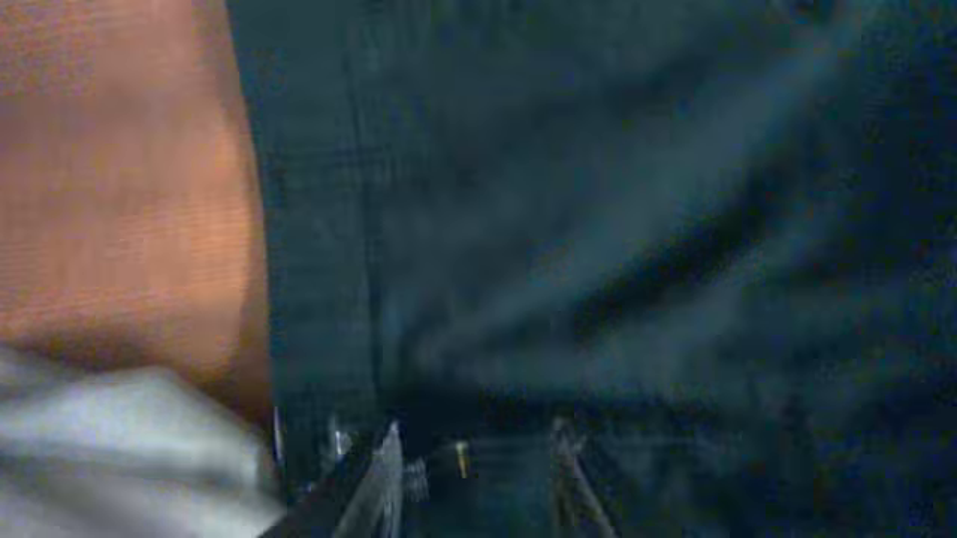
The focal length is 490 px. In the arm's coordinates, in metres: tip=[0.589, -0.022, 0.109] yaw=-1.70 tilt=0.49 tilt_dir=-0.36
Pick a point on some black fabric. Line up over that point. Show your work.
Black fabric: at (609, 195)
Spot straight below the gripper: (447, 356)
Offset right in the image ~ 0.069 m
Offset up in the image ~ 0.068 m
Image right, in the arm's axes = (cos(yaw), sin(yaw)) = (cos(-1.70), sin(-1.70)) = (-0.129, -0.992)
Image up, in the arm's axes = (-sin(yaw), cos(yaw)) = (0.992, -0.129)
Move = offset right * image right + offset up * image up = 0.069 * (-0.129, -0.992) + 0.068 * (0.992, -0.129) = (0.059, -0.077) m
Goal = tip + move = (0.589, -0.022) + (0.059, -0.077) = (0.648, -0.099) m
Length of the move = sqrt(0.059**2 + (-0.077)**2) = 0.097 m
Lined up already (within 0.02 m)? 0.097 >= 0.02, so no
